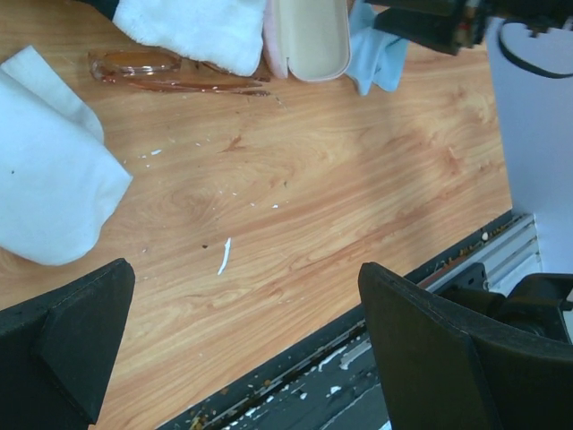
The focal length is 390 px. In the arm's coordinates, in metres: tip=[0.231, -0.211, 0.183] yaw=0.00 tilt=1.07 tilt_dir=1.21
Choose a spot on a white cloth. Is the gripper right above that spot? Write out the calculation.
White cloth: at (209, 30)
Where the gripper would land: (125, 259)
Gap right in the image: about 0.019 m
Gap up in the image: about 0.143 m
Image right, in the arm's axes = (cos(yaw), sin(yaw)) = (cos(0.00), sin(0.00)) = (1.000, 0.000)
Image up, in the arm's axes = (-sin(yaw), cos(yaw)) = (0.000, 1.000)
Move = gap right * image right + gap up * image up = 0.019 * (1.000, 0.000) + 0.143 * (0.000, 1.000) = (0.019, 0.143) m
Target = tip + move = (0.231, -0.211) + (0.019, 0.143) = (0.250, -0.068) m
Length of the move = sqrt(0.019^2 + 0.143^2) = 0.144 m
Lined up (within 0.02 m)? 0.144 >= 0.02, so no
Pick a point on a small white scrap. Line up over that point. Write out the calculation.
Small white scrap: at (226, 246)
Where the gripper would land: (125, 259)
Gap right in the image: about 0.089 m
Gap up in the image: about 0.012 m
Image right, in the arm's axes = (cos(yaw), sin(yaw)) = (cos(0.00), sin(0.00)) = (1.000, 0.000)
Image up, in the arm's axes = (-sin(yaw), cos(yaw)) = (0.000, 1.000)
Move = gap right * image right + gap up * image up = 0.089 * (1.000, 0.000) + 0.012 * (0.000, 1.000) = (0.089, 0.012) m
Target = tip + move = (0.231, -0.211) + (0.089, 0.012) = (0.320, -0.199) m
Length of the move = sqrt(0.089^2 + 0.012^2) = 0.090 m
Lined up to begin with (within 0.02 m)? 0.090 >= 0.02, so no
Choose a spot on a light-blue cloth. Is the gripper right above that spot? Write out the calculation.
Light-blue cloth: at (377, 48)
Where the gripper would land: (125, 259)
Gap right in the image: about 0.260 m
Gap up in the image: about 0.238 m
Image right, in the arm's axes = (cos(yaw), sin(yaw)) = (cos(0.00), sin(0.00)) = (1.000, 0.000)
Image up, in the arm's axes = (-sin(yaw), cos(yaw)) = (0.000, 1.000)
Move = gap right * image right + gap up * image up = 0.260 * (1.000, 0.000) + 0.238 * (0.000, 1.000) = (0.260, 0.238) m
Target = tip + move = (0.231, -0.211) + (0.260, 0.238) = (0.491, 0.027) m
Length of the move = sqrt(0.260^2 + 0.238^2) = 0.352 m
Lined up (within 0.02 m)? 0.352 >= 0.02, so no
